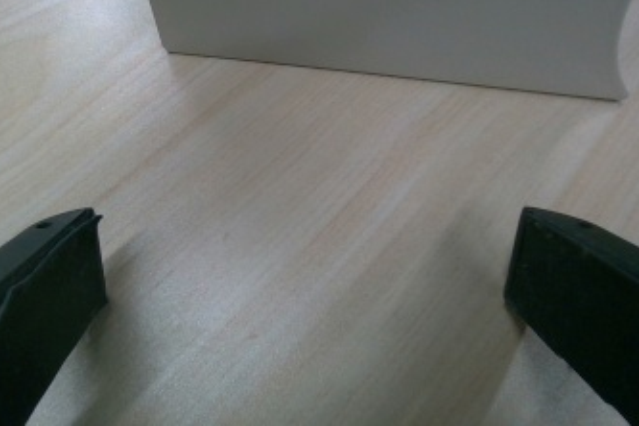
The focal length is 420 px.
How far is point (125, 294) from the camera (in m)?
0.099
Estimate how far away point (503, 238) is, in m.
0.105
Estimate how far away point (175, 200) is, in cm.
11.0
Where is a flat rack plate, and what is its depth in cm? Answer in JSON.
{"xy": [394, 23], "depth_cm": 11.4}
